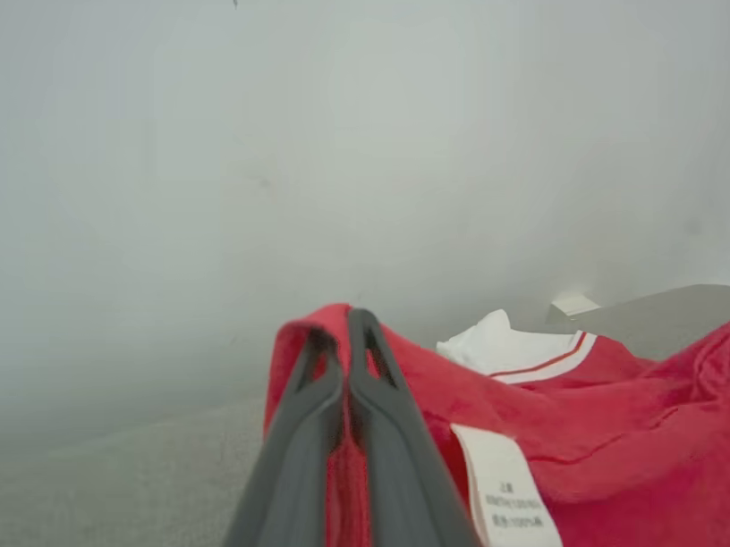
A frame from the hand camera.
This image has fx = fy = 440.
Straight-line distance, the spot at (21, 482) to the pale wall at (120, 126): 27.2 centimeters.
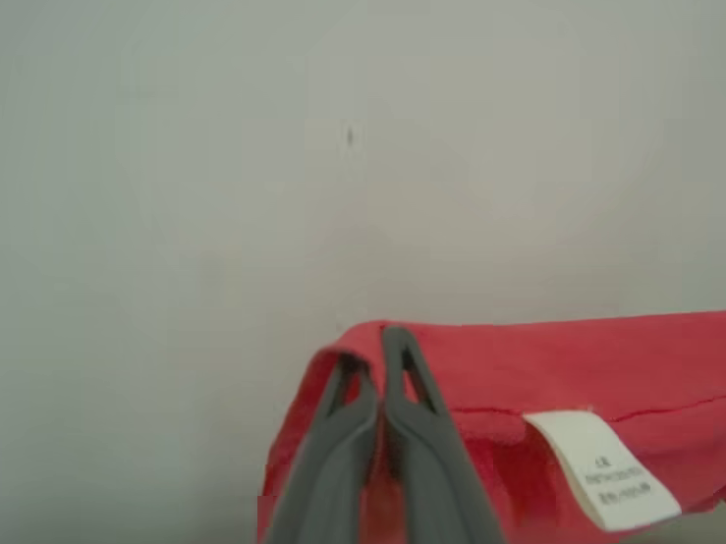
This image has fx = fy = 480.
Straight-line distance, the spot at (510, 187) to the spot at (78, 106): 28.3 centimeters.
